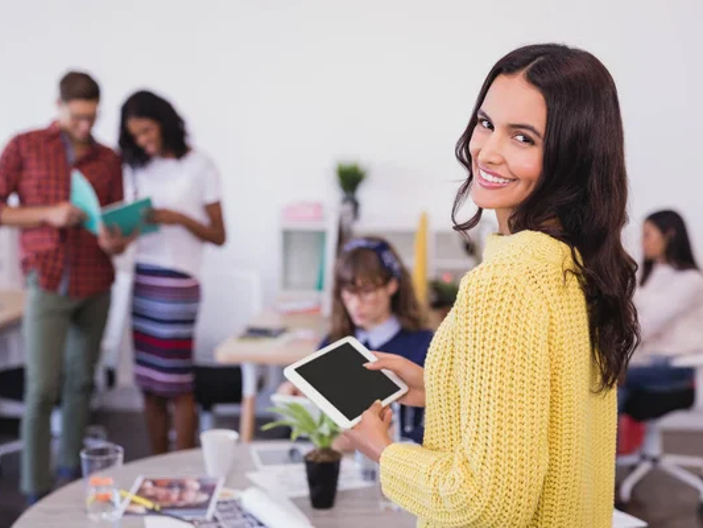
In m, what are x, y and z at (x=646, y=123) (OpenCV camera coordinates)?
(1.44, -0.69, 4.50)

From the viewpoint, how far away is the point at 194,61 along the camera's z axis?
457 centimetres

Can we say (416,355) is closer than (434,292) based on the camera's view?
Yes

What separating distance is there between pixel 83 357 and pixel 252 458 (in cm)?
163

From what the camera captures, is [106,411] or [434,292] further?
[106,411]

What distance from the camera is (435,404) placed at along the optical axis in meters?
1.24

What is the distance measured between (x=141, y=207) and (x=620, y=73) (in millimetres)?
2515

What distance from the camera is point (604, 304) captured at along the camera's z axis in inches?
48.2

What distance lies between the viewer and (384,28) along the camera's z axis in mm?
4526

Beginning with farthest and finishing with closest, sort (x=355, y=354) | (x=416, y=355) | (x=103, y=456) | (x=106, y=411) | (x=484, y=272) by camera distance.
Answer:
(x=106, y=411), (x=416, y=355), (x=103, y=456), (x=355, y=354), (x=484, y=272)

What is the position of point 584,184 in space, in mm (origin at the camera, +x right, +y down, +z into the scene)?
(297, -101, 1172)

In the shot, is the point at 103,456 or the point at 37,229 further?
the point at 37,229

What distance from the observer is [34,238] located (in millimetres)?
3362

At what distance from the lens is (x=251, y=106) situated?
15.1 ft

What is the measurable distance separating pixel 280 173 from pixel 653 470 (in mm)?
2233

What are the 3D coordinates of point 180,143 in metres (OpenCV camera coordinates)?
(-0.63, -0.45, 3.42)

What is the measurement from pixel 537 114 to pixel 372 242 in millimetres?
1729

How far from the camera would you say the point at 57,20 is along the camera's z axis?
4.57 meters

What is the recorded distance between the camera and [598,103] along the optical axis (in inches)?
45.9

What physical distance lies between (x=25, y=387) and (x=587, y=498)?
9.48ft

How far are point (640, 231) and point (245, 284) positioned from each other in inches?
73.7

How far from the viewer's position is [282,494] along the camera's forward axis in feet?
6.21

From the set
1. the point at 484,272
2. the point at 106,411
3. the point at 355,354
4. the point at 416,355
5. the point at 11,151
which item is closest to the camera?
the point at 484,272
